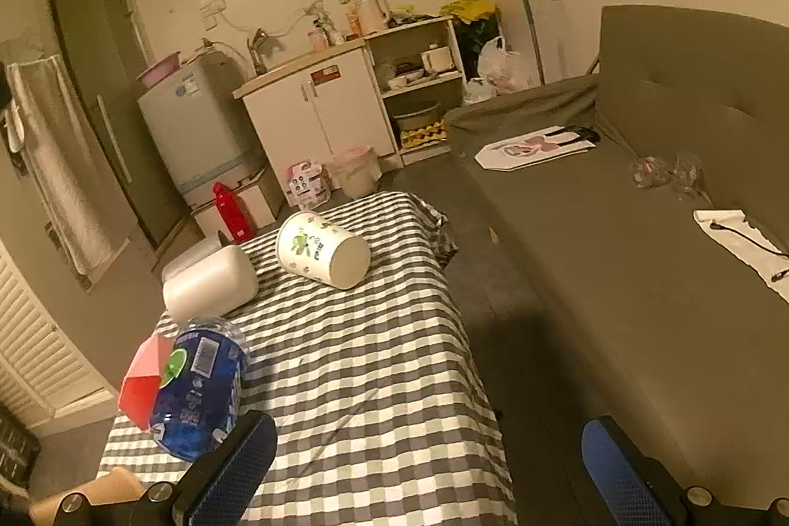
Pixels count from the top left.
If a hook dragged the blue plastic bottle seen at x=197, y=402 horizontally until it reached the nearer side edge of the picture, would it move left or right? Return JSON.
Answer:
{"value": "left"}
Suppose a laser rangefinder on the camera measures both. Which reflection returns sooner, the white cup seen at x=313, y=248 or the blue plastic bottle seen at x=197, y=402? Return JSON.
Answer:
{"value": "the blue plastic bottle"}
